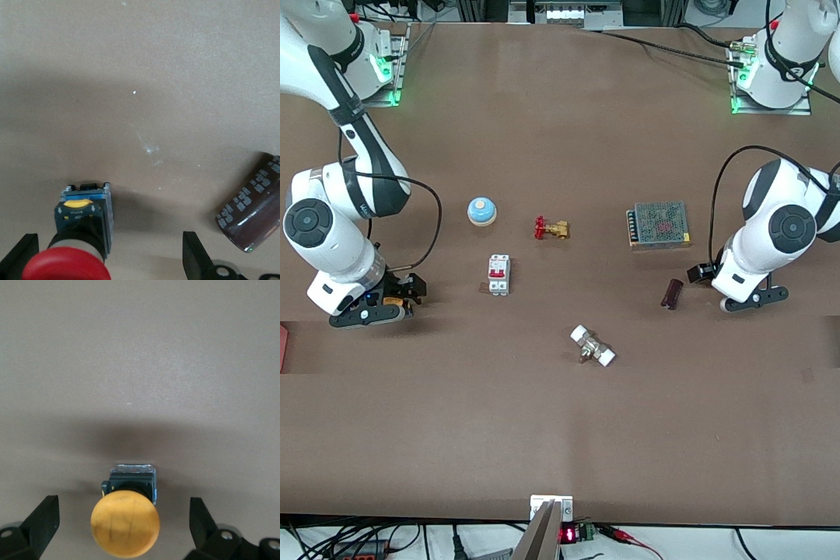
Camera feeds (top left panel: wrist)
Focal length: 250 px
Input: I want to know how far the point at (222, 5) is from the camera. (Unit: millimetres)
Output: It's 146 millimetres away.
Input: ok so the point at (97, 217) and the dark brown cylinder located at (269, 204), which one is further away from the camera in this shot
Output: The farther one is the dark brown cylinder located at (269, 204).
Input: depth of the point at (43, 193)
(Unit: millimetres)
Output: I'd estimate 169 millimetres.
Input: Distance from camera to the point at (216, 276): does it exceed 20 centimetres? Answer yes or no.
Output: no
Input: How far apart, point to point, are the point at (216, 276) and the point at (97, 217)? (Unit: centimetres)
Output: Around 6.4 centimetres, point to point.
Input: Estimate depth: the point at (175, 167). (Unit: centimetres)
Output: Its depth is about 16.9 centimetres.
